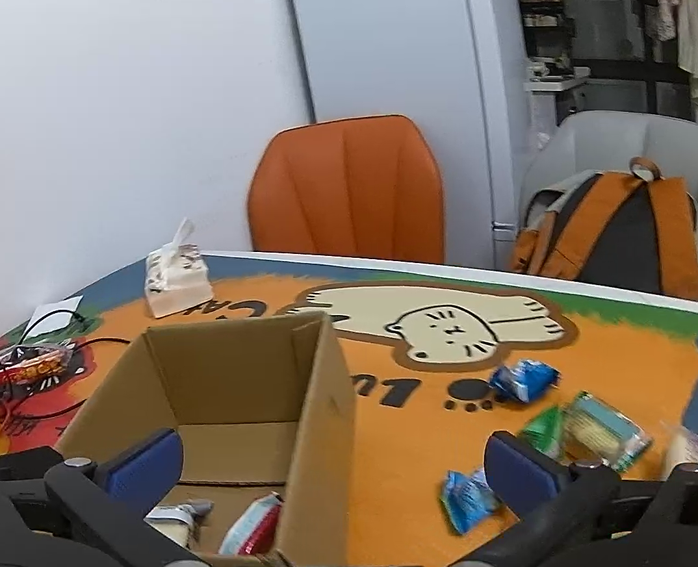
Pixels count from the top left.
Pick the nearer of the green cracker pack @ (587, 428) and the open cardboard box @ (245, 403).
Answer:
the green cracker pack
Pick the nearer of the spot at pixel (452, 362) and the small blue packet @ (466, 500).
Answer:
the small blue packet @ (466, 500)
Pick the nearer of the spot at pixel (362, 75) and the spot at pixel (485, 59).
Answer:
the spot at pixel (485, 59)
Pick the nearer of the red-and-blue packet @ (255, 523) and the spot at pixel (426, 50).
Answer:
the red-and-blue packet @ (255, 523)
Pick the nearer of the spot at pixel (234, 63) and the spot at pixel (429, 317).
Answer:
the spot at pixel (429, 317)
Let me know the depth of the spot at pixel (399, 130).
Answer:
112.7 cm
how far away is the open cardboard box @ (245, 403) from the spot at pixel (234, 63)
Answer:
95.8 cm
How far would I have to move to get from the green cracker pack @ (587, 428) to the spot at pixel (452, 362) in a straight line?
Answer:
15.7 cm
